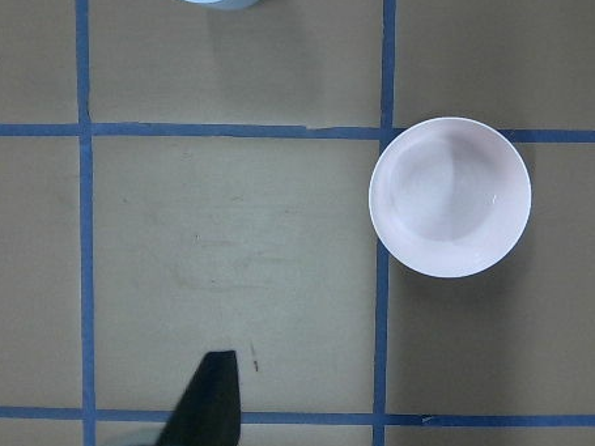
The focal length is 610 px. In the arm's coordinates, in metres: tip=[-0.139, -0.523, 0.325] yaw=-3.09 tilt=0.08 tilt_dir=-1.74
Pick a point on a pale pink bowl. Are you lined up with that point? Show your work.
Pale pink bowl: pixel (450, 196)
Spot straight below the gripper: (384, 202)
Gap right in the image ≈ 0.054 m
Gap up in the image ≈ 0.001 m
Image right, in the arm's axes = (cos(yaw), sin(yaw)) = (cos(-3.09), sin(-3.09)) = (-0.999, -0.052)
Image up, in the arm's axes = (-sin(yaw), cos(yaw)) = (0.052, -0.999)
Move = gap right * image right + gap up * image up = 0.054 * (-0.999, -0.052) + 0.001 * (0.052, -0.999) = (-0.054, -0.004) m
New position = tip + move = (-0.139, -0.523) + (-0.054, -0.004) = (-0.193, -0.527) m
Length of the move = sqrt((-0.054)^2 + (-0.004)^2) = 0.054 m
Lined up (within 0.02 m)? 0.054 >= 0.02, so no
